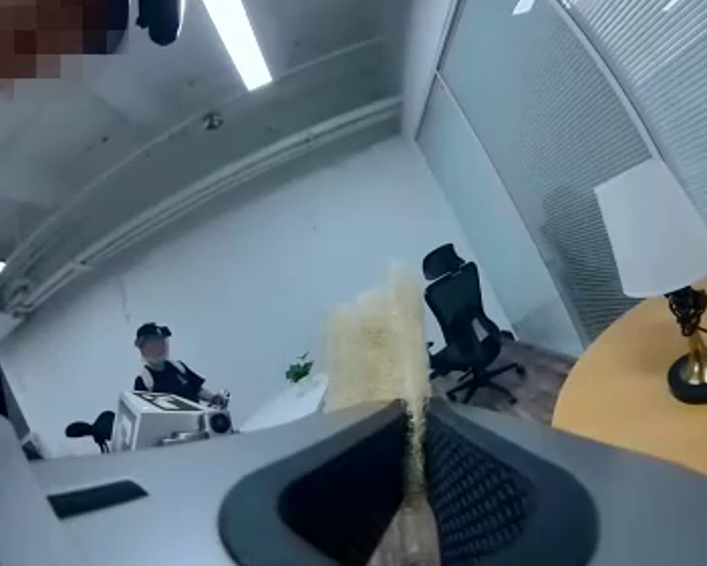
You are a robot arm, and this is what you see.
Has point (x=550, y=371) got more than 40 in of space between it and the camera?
yep
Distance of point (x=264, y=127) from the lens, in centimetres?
320.7
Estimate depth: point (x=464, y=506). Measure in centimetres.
7.9
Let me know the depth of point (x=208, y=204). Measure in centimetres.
361.3
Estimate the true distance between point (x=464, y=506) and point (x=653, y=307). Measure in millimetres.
932
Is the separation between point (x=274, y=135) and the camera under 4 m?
yep
